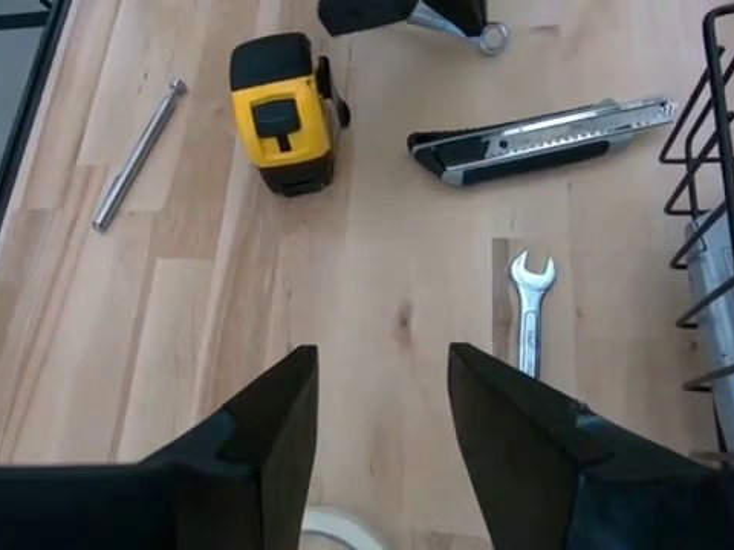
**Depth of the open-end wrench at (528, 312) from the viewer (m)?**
Roughly 0.281 m.

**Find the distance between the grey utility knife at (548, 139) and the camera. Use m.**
Maybe 0.298 m.

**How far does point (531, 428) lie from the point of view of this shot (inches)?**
Maybe 2.8 in.

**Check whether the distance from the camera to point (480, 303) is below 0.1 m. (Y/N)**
N

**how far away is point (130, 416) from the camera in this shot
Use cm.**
The camera is 29.8 cm from point (130, 416).

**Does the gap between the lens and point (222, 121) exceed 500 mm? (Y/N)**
N

